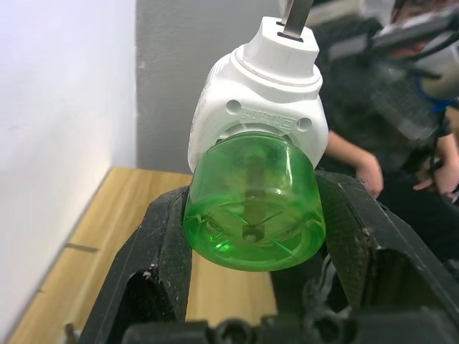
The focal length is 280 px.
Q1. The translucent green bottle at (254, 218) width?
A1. 4.0 centimeters

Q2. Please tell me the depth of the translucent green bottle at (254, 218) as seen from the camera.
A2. 8.5 centimeters

